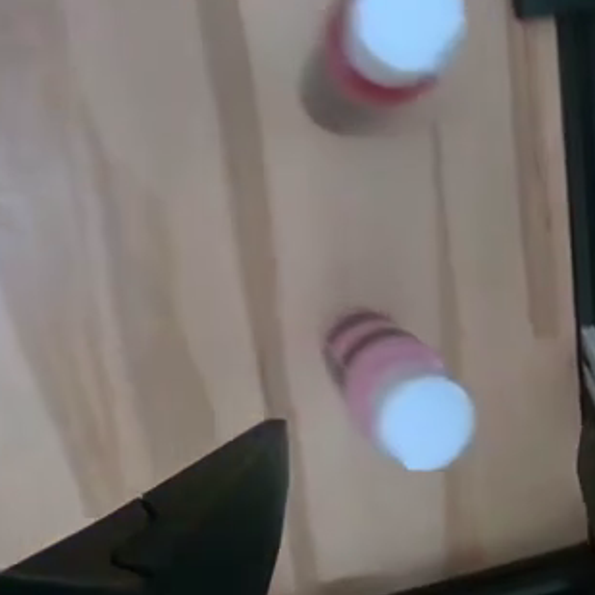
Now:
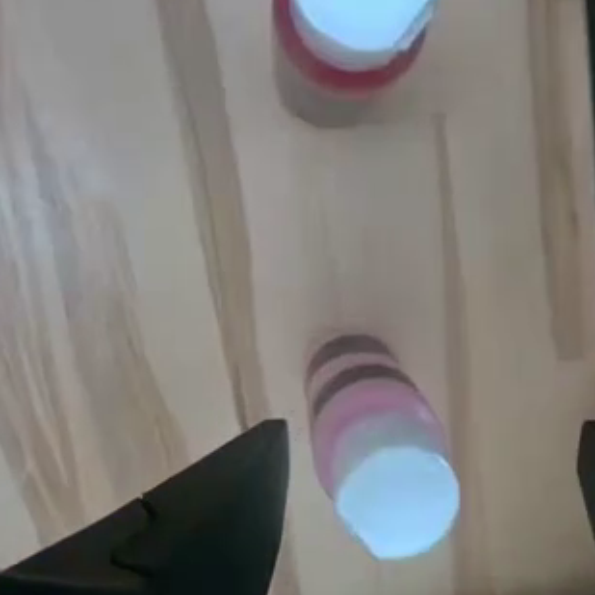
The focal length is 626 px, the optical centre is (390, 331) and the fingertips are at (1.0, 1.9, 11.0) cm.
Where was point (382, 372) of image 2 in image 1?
[394, 333]
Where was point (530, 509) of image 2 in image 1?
[512, 467]
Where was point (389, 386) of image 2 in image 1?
[403, 342]
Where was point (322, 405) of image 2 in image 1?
[347, 361]
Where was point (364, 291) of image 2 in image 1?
[371, 275]
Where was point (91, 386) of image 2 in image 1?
[132, 359]
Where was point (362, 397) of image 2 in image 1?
[388, 351]
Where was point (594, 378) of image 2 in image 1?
[564, 353]
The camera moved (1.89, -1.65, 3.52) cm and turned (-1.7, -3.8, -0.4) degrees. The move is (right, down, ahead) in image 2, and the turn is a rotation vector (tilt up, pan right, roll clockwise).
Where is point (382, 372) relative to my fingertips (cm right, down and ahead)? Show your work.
In image 1: (394, 333)
Lens distortion: small
Without the rotation = (394, 333) rotated by (1.7, 3.8, 0.4) degrees = (436, 315)
Shift in y = 315 − 372 = -57 px
Pixels from centre = 315 − 331 = -16 px
Depth = (focal length × move down − pixels from centre × move ahead) ÷ shift = (626 × (-1.65) − (-16) × 3.52) ÷ (-57) = (-1032.9 − (-56.32)) ÷ (-57) = -976.58 ÷ (-57) = 17.1 cm
Right of the camera = (x − centre x) × depth ÷ focal length = (382 − 390) × 17.1 ÷ 626 = -0.2 cm
Down from the camera = (y − centre y) × depth ÷ focal length = (372 − 331) × 17.1 ÷ 626 = 1.1 cm
From the fingertips = (right, down, depth) − fingertips = (-0.2, 1.1, 17.1) − (1.0, 1.9, 11.0) = (-1.2, -0.8, 6.1) cm
Between the fingers? no
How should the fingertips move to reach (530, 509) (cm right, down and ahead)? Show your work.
In image 1: (512, 467)
Lens distortion: small
Without the rotation = (512, 467) rotated by (1.7, 3.8, 0.4) degrees = (554, 451)
Shift in y = 451 − 509 = -58 px
Pixels from centre = 451 − 331 = 120 px
Depth = (focal length × move down − pixels from centre × move ahead) ÷ shift = (626 × (-1.65) − 120 × 3.52) ÷ (-58) = (-1032.9 − 422.4) ÷ (-58) = -1455.3 ÷ (-58) = 25.1 cm
Right of the camera = (x − centre x) × depth ÷ focal length = (530 − 390) × 25.1 ÷ 626 = 5.6 cm
Down from the camera = (y − centre y) × depth ÷ focal length = (509 − 331) × 25.1 ÷ 626 = 7.1 cm
From the fingertips = (right, down, depth) − fingertips = (5.6, 7.1, 25.1) − (1.0, 1.9, 11.0) = (4.6, 5.2, 14.1) cm
Between the fingers? no
